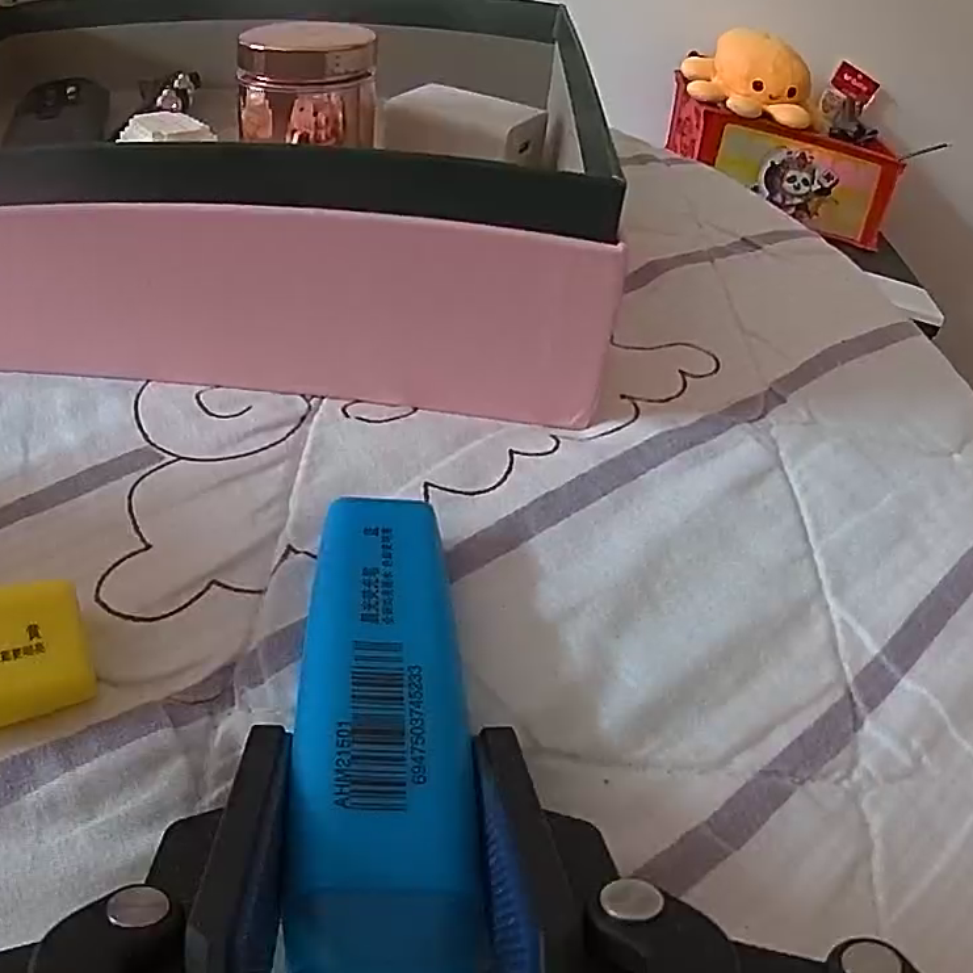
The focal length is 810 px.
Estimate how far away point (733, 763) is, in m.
0.119
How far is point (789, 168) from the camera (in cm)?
93.2
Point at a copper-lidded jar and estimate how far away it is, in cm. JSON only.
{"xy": [307, 78], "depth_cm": 22.0}
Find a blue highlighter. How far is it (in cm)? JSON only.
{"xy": [380, 848], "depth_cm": 9.6}
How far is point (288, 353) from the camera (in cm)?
17.4
